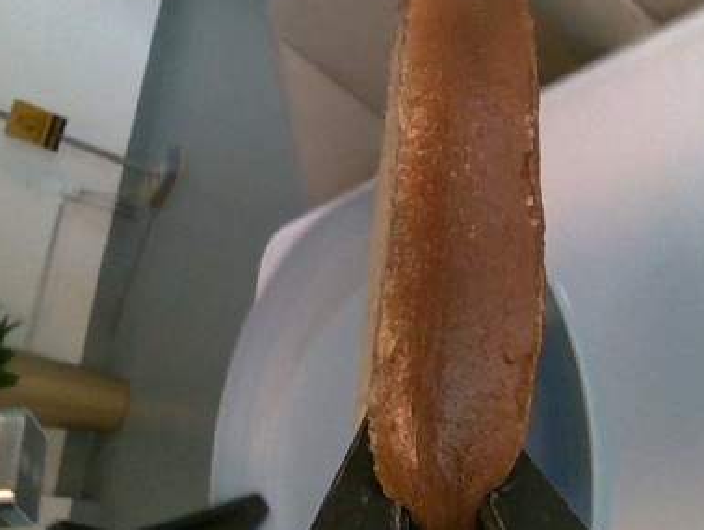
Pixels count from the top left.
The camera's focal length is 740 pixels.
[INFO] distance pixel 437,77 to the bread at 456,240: 26 millimeters
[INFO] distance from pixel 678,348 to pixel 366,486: 468 millimeters
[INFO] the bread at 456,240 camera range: 88 millimeters
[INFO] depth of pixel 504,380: 82 millimeters
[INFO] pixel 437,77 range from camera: 100 millimeters
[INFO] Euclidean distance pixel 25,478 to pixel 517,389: 270 millimeters
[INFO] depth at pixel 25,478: 296 millimeters
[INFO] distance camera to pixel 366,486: 80 millimeters
